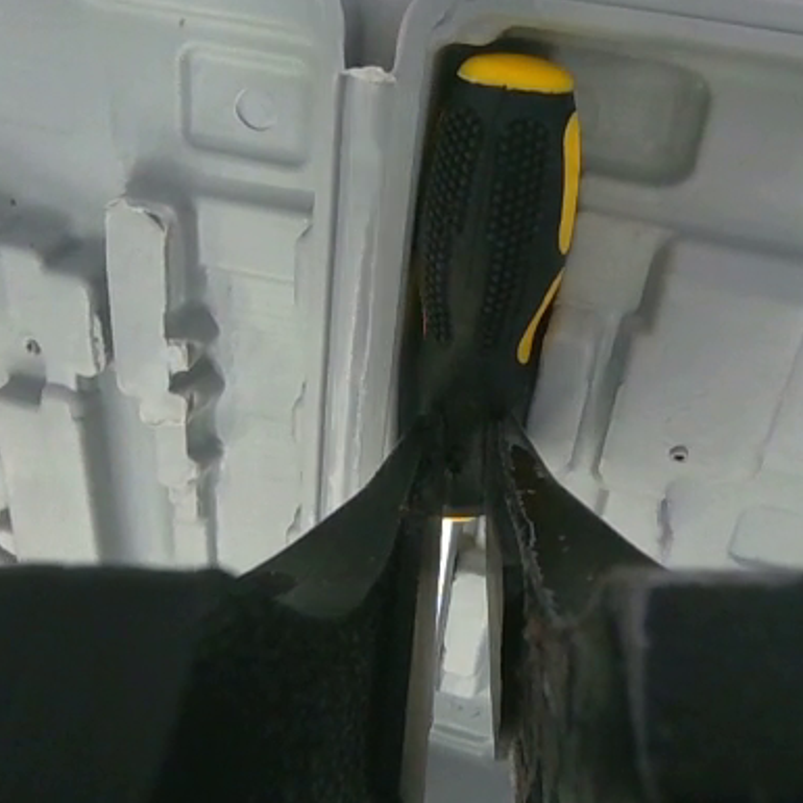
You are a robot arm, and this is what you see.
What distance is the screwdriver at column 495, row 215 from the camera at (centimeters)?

12.7

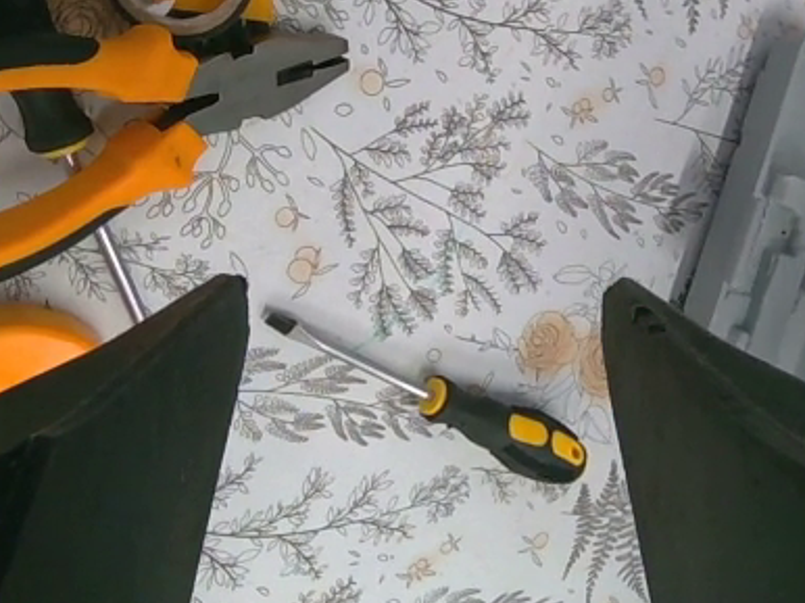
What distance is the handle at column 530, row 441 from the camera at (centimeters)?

32.1

